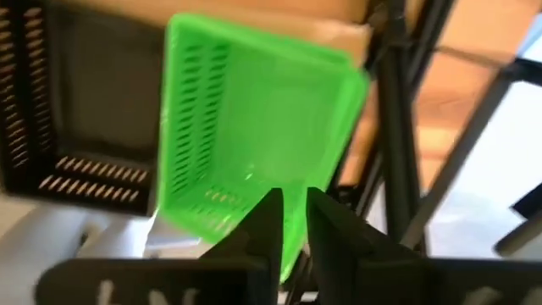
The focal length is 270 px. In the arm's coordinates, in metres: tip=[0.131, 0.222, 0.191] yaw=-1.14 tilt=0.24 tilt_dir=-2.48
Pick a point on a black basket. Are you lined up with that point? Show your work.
Black basket: pixel (81, 54)
Spot straight below the gripper: (272, 67)
Offset right in the image ≈ -0.165 m
Offset up in the image ≈ 0.017 m
Image right, in the arm's axes = (cos(yaw), sin(yaw)) = (cos(-1.14), sin(-1.14)) = (0.418, -0.909)
Image up, in the arm's axes = (-sin(yaw), cos(yaw)) = (0.909, 0.418)
Move = offset right · image right + offset up · image up = -0.165 · (0.418, -0.909) + 0.017 · (0.909, 0.418) = (-0.054, 0.157) m
Goal = tip + move = (0.131, 0.222) + (-0.054, 0.157) = (0.077, 0.379) m
Length of the move = √((-0.054)² + 0.157²) = 0.166 m
Lined up (within 0.02 m)? 0.166 ≥ 0.02, so no
